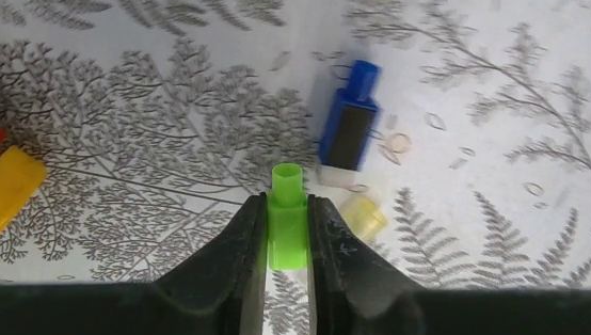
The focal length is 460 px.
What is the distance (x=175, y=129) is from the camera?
14.6 cm

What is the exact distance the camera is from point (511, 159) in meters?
0.16

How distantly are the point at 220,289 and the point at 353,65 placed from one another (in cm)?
8.6

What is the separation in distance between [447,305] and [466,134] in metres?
0.13

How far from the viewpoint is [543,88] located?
0.495 feet

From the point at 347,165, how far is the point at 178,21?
0.07 metres

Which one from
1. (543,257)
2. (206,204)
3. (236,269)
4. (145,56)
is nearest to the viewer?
(236,269)

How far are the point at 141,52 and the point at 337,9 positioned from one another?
59mm

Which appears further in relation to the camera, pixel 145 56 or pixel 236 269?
pixel 145 56

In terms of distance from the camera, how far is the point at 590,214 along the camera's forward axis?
180mm

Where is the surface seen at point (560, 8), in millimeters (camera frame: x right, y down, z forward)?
(82, -49, 138)

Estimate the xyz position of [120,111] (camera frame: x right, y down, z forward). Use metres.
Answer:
(-0.054, -0.017, 0.142)

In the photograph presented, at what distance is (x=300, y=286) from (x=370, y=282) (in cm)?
11.0

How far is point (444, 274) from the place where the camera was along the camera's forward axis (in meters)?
0.19

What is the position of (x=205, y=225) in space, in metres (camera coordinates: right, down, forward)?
(-0.032, 0.021, 0.166)

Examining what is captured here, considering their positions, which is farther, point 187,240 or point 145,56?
point 187,240

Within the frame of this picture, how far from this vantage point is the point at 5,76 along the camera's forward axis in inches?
5.25

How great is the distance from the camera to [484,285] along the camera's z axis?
19.4 centimetres

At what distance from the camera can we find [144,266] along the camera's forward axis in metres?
0.17

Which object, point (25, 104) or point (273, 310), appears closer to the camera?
point (25, 104)

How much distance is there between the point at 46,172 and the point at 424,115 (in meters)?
0.12

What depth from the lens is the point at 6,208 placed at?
0.13 m

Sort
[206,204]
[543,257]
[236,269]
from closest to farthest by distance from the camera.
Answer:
[236,269], [206,204], [543,257]
